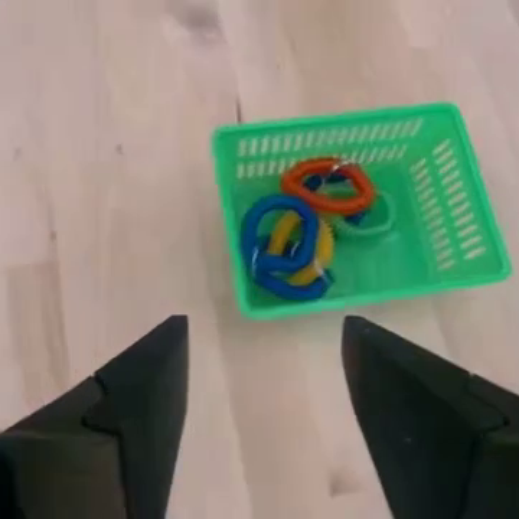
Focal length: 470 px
Operator: How far are you from the bright green slotted basket near [424, 248]? Measure from the fingertips.
Robot: 24.0 cm
